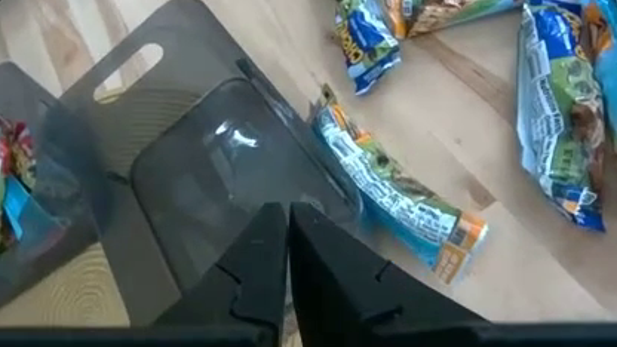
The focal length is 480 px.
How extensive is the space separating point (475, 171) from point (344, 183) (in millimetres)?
71

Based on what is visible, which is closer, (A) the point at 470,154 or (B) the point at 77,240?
(A) the point at 470,154

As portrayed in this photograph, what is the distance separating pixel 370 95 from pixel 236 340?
0.954 feet

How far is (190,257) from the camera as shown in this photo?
0.312 meters

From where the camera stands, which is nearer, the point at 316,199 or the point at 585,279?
the point at 585,279

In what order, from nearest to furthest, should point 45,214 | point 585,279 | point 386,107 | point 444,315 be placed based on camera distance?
point 444,315, point 585,279, point 386,107, point 45,214

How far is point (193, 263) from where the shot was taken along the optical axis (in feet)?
1.019

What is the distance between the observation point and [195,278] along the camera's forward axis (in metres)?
0.306

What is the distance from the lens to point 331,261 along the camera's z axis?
78mm

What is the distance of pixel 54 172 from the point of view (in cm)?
29.5

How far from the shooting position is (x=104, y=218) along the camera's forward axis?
1.014ft

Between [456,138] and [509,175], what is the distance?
3.5cm

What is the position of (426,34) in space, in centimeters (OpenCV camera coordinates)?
(7.5, -9.0, 31.7)

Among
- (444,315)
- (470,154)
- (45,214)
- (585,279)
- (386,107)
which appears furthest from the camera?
(45,214)

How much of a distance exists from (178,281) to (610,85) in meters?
0.264

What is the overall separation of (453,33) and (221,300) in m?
0.287

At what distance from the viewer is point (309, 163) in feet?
1.009

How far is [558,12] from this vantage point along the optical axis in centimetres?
26.7

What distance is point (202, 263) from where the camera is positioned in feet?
1.011

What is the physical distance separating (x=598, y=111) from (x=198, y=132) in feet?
0.783

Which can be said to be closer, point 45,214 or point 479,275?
point 479,275

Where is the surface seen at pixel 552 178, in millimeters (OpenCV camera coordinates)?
(112, 2, 238)

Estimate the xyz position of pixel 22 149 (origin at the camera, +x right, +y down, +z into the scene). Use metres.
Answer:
(-0.229, -0.019, 0.363)
